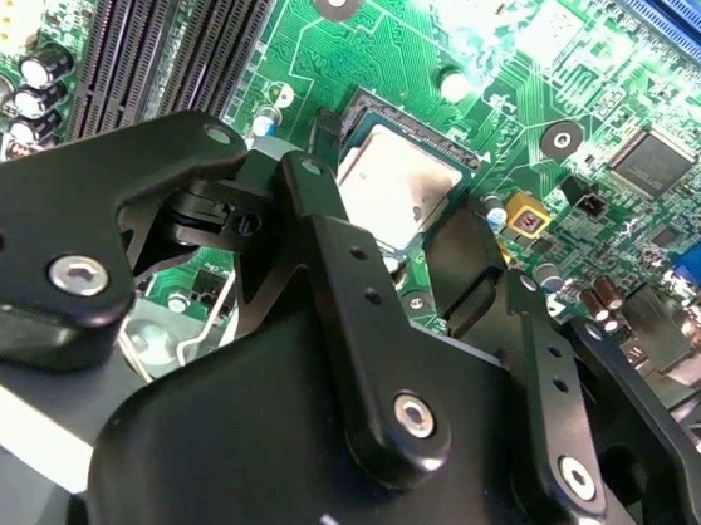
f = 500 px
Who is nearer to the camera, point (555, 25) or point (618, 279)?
Point (555, 25)

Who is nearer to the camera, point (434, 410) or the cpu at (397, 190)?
Point (434, 410)

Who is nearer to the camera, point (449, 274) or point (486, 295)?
Point (486, 295)

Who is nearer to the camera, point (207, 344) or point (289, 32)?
Point (289, 32)

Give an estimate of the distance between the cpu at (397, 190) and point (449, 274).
Approx. 1.1 inches

